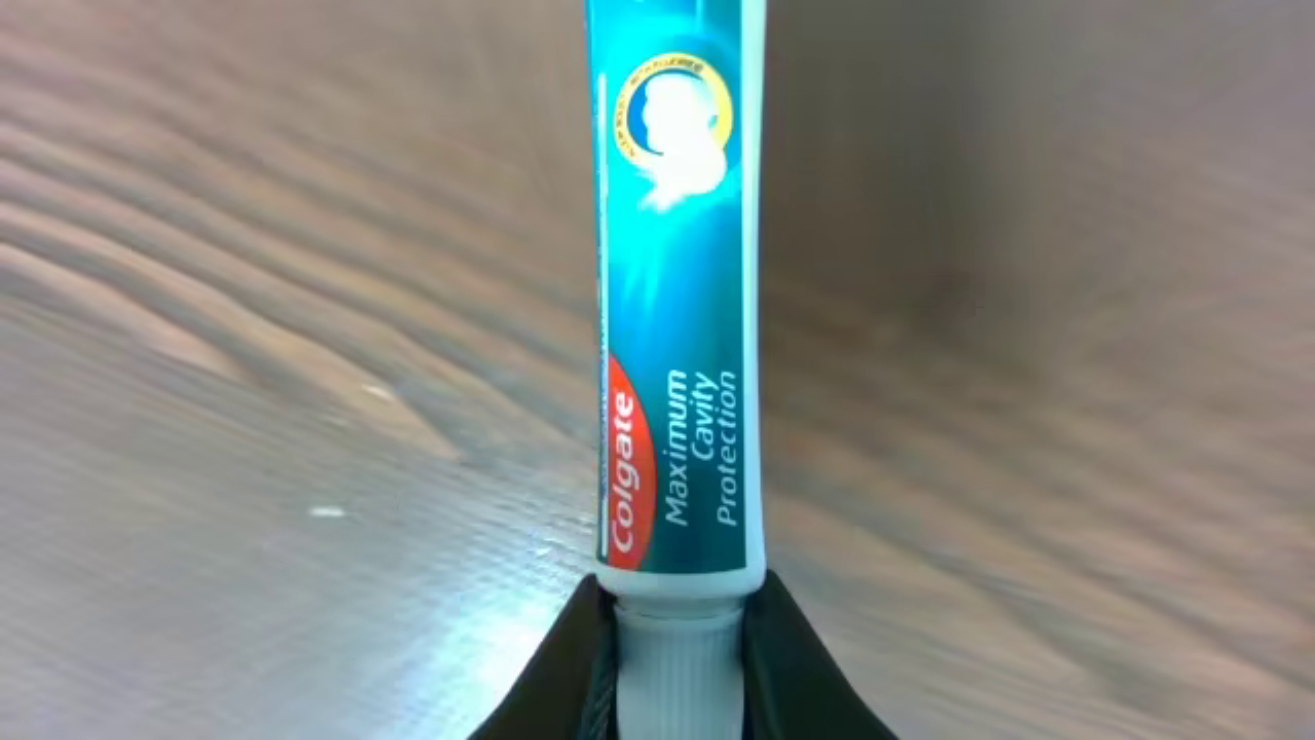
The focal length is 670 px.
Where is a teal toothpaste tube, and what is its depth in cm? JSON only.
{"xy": [672, 48], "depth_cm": 7.5}
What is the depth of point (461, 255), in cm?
16.4
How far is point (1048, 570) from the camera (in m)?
0.154
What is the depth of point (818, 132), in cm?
16.2
